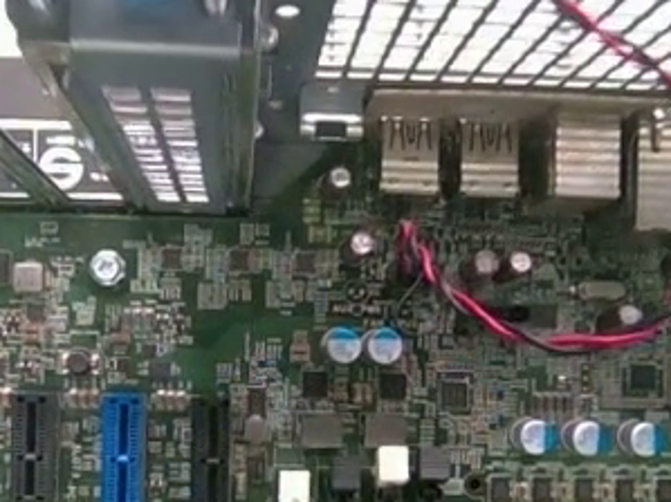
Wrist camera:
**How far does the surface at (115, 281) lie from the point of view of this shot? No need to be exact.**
Close to 21 cm.

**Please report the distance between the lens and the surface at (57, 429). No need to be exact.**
Close to 20 cm.

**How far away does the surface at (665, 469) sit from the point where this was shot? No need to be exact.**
Roughly 22 cm from the viewpoint.

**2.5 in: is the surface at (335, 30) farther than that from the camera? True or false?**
True

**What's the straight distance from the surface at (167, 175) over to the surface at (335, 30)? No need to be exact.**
Just about 4 cm.

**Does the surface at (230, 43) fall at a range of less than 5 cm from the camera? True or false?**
False

